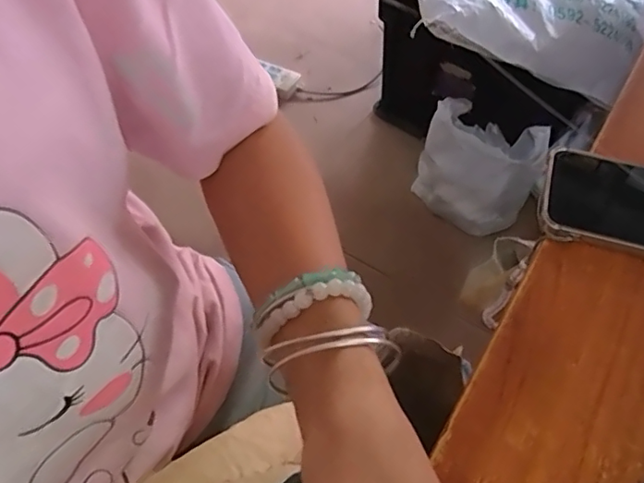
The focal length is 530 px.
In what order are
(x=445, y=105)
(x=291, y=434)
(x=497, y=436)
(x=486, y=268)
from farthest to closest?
(x=445, y=105) > (x=486, y=268) > (x=291, y=434) > (x=497, y=436)

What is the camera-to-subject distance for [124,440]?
11.38 inches

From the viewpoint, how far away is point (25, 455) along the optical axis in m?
0.236

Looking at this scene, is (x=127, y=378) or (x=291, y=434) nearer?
(x=127, y=378)

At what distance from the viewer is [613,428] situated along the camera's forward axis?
0.280m

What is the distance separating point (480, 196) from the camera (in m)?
0.977

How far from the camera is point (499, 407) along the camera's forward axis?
0.294m

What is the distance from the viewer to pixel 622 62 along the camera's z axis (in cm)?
77.4

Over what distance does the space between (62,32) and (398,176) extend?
1.033 meters

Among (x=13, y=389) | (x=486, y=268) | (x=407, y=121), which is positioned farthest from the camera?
(x=407, y=121)

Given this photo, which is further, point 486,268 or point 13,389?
point 486,268

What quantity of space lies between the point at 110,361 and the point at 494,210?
34.32 inches

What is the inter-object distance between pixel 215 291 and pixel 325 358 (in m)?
0.256

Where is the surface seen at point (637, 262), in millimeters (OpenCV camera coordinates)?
(213, 14, 331)

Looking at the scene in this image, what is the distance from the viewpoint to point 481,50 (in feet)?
2.335

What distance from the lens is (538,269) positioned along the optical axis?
0.335 m

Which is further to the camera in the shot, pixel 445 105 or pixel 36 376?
pixel 445 105

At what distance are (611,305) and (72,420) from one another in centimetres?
29.4

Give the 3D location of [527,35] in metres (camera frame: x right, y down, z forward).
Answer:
(0.299, -0.298, 0.725)

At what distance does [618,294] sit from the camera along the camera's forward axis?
0.317 m

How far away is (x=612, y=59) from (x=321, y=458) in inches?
32.07

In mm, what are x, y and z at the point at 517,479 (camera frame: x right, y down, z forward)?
(104, 124, 272)

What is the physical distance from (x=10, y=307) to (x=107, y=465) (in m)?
0.138
